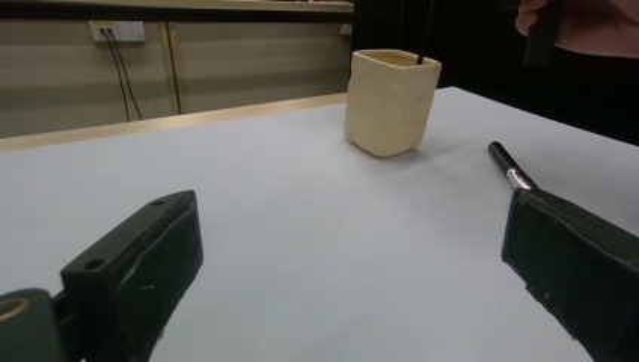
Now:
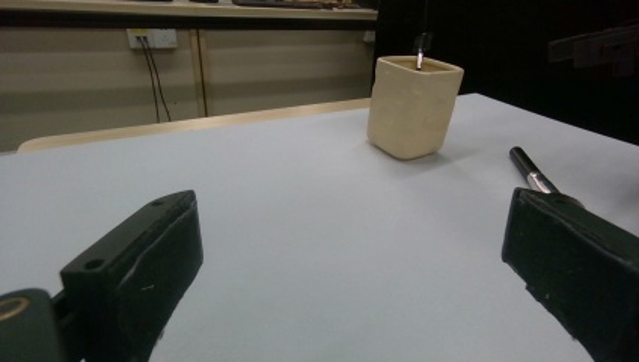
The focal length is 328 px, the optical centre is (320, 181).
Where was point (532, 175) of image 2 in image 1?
[511, 171]
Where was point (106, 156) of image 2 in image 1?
[58, 161]
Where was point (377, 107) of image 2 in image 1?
[354, 103]
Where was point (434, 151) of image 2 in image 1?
[413, 148]
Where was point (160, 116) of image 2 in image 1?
[130, 114]
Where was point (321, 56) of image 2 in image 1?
[298, 49]
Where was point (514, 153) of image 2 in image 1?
[493, 148]
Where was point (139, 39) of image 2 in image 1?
[103, 32]
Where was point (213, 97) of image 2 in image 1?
[186, 93]
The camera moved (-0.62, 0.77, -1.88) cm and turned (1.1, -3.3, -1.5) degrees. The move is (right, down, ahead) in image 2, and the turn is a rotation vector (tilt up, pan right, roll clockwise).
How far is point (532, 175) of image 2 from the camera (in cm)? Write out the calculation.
In image 1: (511, 171)
Lens distortion: small
With the camera's turn undone = (511, 171) rotated by (-1.1, 3.3, 1.5) degrees = (537, 182)
Shift in y = 182 − 175 = 7 px, too small to triangulate
Estimated depth ≈ 36.9 cm
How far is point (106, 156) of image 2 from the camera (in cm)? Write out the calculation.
In image 1: (58, 161)
Lens distortion: small
With the camera's turn undone = (58, 161) rotated by (-1.1, 3.3, 1.5) degrees = (88, 162)
Shift in x = 88 − 106 = -18 px
Pixels from centre = 88 − 320 = -232 px
Depth = (focal length × move right − pixels from centre × move ahead) / shift = (328 × (-0.62) − (-232) × (-1.88)) / (-18) = (-203.36 − 436.16) / (-18) = -639.52 / (-18) = 35.5 cm
